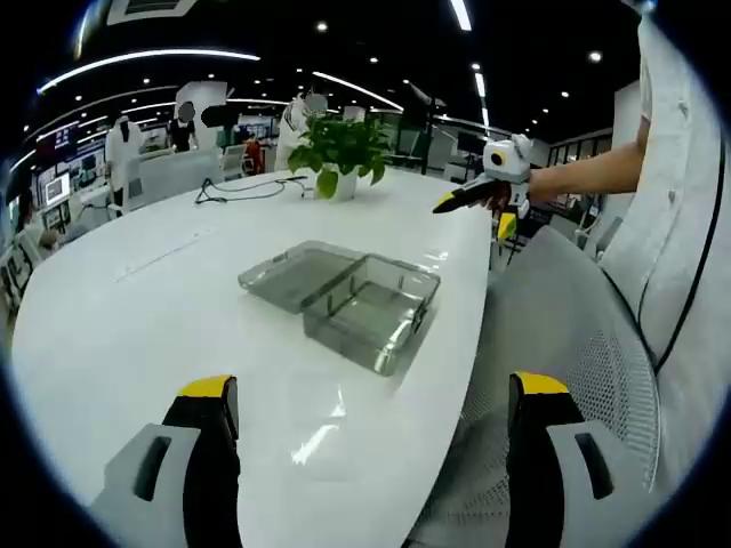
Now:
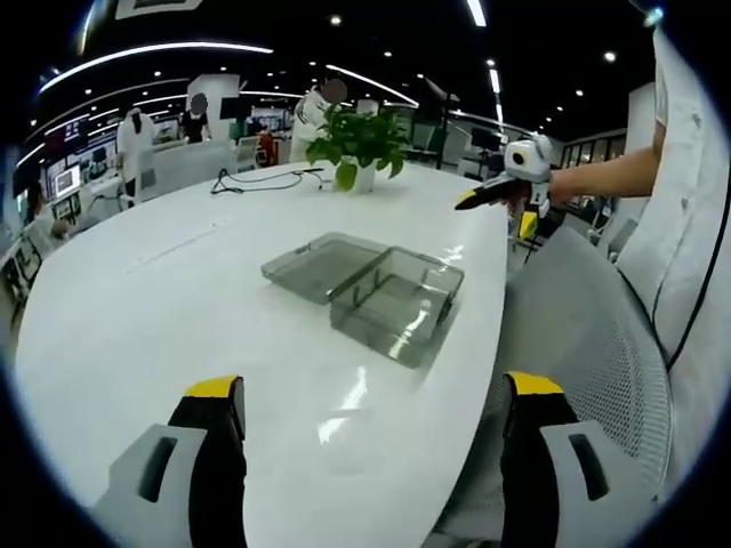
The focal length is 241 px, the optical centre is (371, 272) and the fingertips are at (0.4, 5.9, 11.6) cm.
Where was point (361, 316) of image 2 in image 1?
[333, 325]
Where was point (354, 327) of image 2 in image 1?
[328, 335]
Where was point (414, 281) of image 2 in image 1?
[391, 288]
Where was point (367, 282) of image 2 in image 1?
[342, 290]
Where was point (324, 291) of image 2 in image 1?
[299, 300]
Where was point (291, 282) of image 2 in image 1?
[268, 291]
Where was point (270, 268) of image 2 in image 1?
[247, 278]
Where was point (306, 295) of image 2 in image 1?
[281, 304]
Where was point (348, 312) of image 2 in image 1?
[322, 320]
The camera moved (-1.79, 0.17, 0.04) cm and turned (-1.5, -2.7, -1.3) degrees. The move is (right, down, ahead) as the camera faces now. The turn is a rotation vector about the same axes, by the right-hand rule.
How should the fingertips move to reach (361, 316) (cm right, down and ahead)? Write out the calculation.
Same point in image 1: (333, 325)
Lens distortion: too large to triangulate
Estimated depth ~ 23.2 cm
Right of the camera ~ -0.9 cm
Down from the camera ~ 4.4 cm
From the fingertips = (right, down, depth) - fingertips = (-0.9, 4.4, 23.2) - (0.4, 5.9, 11.6) = (-1.3, -1.5, 11.6) cm
Between the fingers? no
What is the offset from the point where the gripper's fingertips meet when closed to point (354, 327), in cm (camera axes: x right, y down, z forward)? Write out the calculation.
Same point in image 1: (328, 335)
Lens distortion: too large to triangulate
Estimated depth ~ 24.7 cm
Right of the camera = (x - centre x) * depth / focal length = (354 - 371) * 24.7 / 241 = -1.7 cm
Down from the camera = (y - centre y) * depth / focal length = (327 - 272) * 24.7 / 241 = 5.6 cm
From the fingertips = (right, down, depth) - fingertips = (-1.7, 5.6, 24.7) - (0.4, 5.9, 11.6) = (-2.1, -0.3, 13.1) cm
Between the fingers? no
